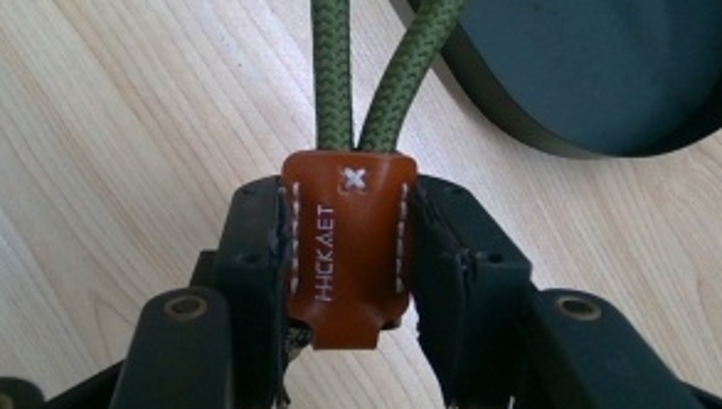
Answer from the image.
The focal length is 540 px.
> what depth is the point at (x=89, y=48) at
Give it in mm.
209 mm
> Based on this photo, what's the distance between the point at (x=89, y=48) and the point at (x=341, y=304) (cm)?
17.4 cm
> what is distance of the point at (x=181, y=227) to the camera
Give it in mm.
221 mm
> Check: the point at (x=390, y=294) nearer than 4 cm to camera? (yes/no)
no
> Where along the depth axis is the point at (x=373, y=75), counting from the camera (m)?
0.237 m
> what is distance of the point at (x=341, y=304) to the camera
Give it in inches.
4.0 in
